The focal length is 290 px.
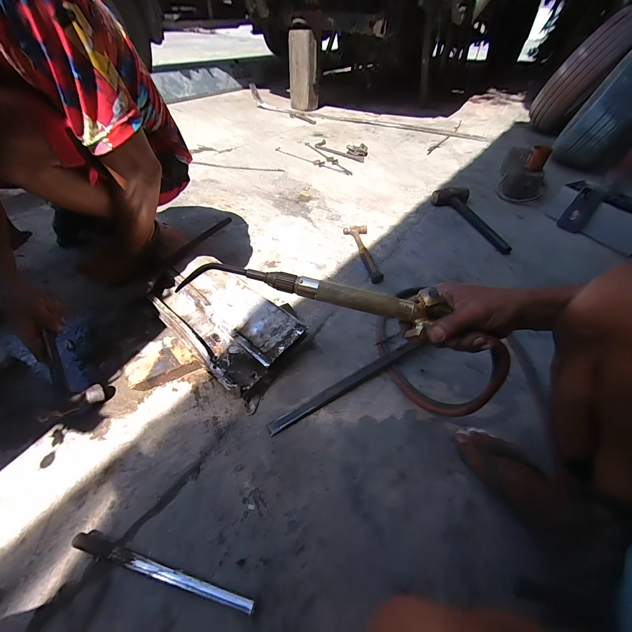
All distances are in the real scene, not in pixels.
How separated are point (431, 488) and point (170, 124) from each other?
1.01 m

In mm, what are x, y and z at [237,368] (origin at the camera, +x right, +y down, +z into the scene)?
(-169, 112, 616)

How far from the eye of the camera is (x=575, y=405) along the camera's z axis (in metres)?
0.31

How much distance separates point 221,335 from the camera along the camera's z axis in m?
0.68

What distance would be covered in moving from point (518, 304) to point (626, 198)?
1.29 meters

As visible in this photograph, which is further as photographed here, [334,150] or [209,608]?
[334,150]

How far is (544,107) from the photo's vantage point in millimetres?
2018

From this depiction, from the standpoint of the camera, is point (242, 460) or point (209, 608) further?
point (242, 460)

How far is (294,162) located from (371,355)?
1.31m

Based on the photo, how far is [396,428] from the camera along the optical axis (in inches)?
23.36

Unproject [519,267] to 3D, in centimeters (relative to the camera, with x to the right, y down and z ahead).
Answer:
(68.8, -16.3, 97.3)

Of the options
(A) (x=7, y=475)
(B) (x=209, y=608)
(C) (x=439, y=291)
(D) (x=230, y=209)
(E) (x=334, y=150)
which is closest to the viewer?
(C) (x=439, y=291)

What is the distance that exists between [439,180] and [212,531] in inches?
67.43

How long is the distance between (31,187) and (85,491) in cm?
54.3

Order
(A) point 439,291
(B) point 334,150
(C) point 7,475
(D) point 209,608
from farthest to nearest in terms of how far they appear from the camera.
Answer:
(B) point 334,150, (C) point 7,475, (D) point 209,608, (A) point 439,291

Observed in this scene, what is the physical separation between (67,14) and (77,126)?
138 millimetres

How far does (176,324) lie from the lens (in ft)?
2.25

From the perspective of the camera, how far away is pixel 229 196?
4.237 ft

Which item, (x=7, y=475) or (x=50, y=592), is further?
(x=7, y=475)

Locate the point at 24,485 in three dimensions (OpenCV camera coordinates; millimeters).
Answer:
(-515, 300, 508)

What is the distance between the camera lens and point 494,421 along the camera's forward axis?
0.60 m

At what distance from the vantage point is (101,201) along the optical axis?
59.3cm

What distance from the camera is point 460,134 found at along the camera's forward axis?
2.17m
